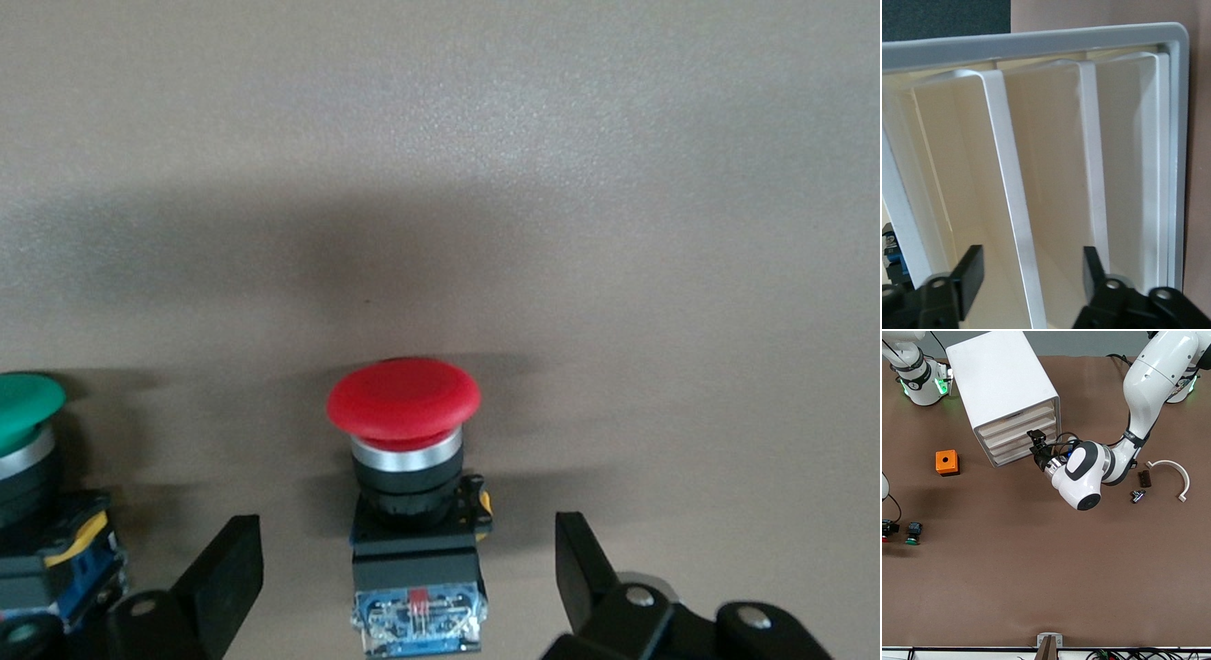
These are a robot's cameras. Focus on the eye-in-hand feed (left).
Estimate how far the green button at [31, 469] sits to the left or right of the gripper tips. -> left by 9.5 centimetres
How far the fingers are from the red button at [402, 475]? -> 3.5 centimetres
